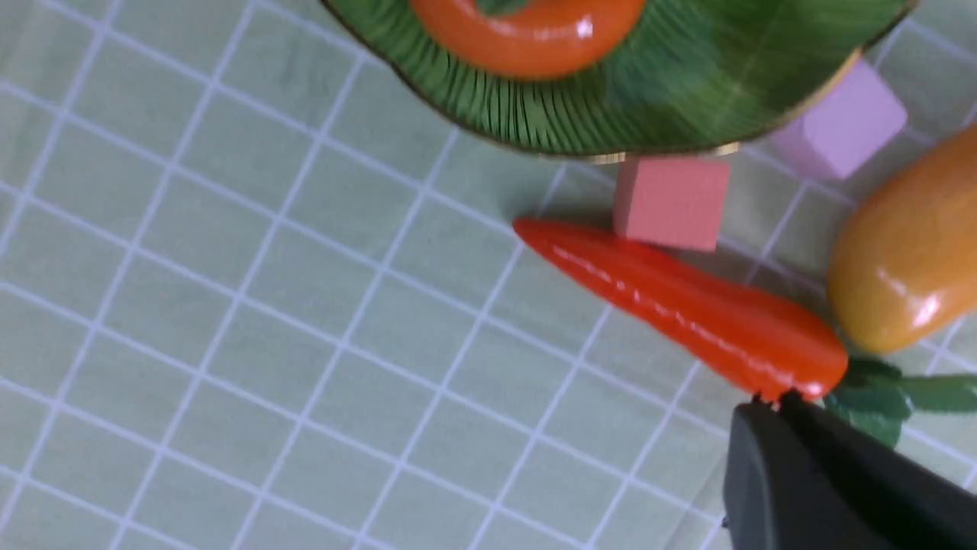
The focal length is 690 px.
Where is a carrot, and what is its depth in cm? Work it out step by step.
Pixel: (744, 329)
Edges: (563, 223), (835, 386)
Apparent span = √((835 − 563)² + (386 − 223)²) = 317 px
Actual span ≈ 12.3 cm
Depth = focal length × actual span / apparent span = 690 × 12.3 / 317 = 26.8 cm
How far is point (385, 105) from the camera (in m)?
0.288
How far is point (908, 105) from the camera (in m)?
0.298
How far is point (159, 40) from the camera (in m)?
0.280
